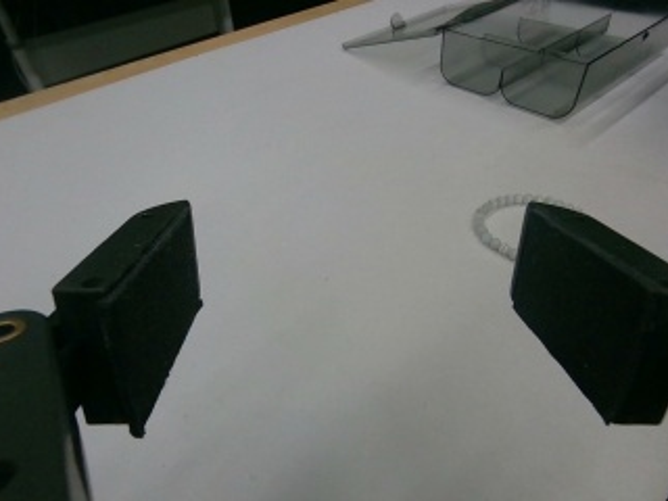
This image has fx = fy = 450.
| less depth (pixel [113, 174] vs pixel [610, 343]) | Pixel [610, 343] |
| pixel [345, 63] or pixel [604, 184] nearer camera | Pixel [604, 184] |
| d(pixel [481, 117], pixel [345, 63]) | 16.6 cm |
